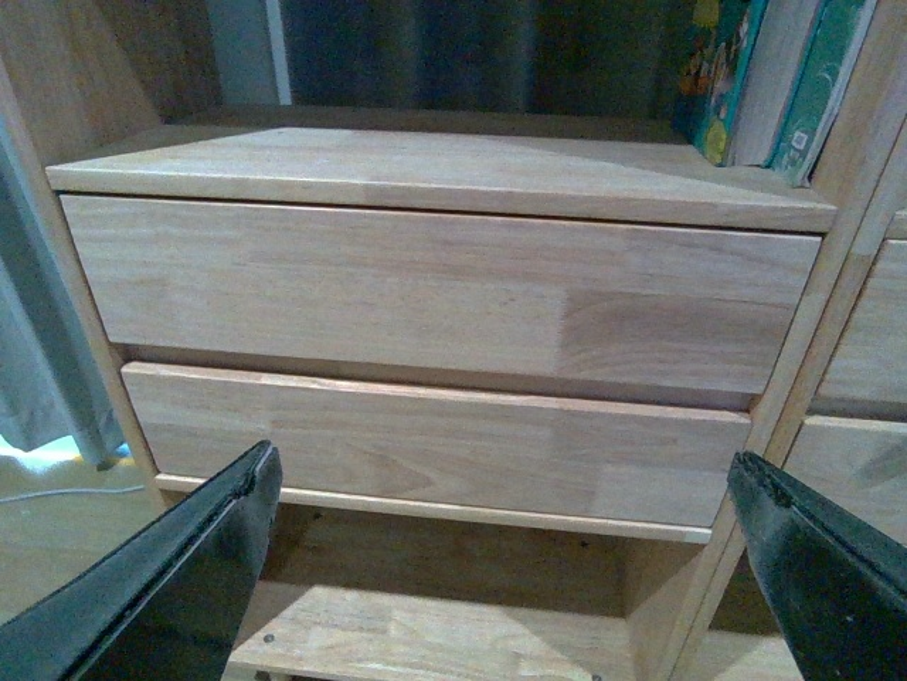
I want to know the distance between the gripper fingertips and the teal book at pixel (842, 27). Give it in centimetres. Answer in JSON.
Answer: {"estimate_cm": 41.2}
